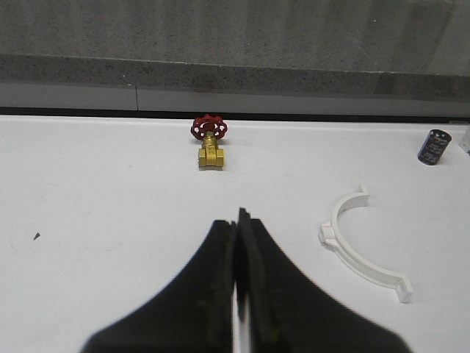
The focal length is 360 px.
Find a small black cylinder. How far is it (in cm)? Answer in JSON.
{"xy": [438, 140], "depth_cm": 51.8}
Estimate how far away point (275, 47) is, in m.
0.590
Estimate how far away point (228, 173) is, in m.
0.486
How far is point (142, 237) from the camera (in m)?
0.391
